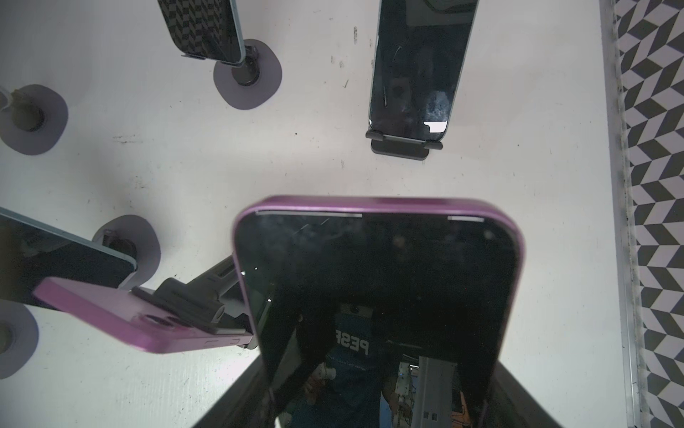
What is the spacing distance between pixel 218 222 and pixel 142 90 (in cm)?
18.9

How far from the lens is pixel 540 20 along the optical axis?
0.305 meters

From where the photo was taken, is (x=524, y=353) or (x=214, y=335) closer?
(x=214, y=335)

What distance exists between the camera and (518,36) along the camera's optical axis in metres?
0.303

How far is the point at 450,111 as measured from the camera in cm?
20.3

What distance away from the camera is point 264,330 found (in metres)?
0.073

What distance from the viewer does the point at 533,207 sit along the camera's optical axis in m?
0.288

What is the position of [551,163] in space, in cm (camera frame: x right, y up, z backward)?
(22.3, 7.3, -29.2)

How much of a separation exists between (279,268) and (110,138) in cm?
39.2

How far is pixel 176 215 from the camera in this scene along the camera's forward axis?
0.947 ft

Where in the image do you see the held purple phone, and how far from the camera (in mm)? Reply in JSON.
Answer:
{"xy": [378, 266], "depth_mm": 62}

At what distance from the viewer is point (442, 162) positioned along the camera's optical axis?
29.1cm

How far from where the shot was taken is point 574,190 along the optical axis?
288 mm

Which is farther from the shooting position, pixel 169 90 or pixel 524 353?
pixel 169 90

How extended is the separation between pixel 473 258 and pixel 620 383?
0.385 metres

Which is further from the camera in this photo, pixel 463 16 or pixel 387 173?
pixel 387 173

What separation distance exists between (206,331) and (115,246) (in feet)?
0.714

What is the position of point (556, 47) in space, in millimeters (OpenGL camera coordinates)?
(238, 214, -303)
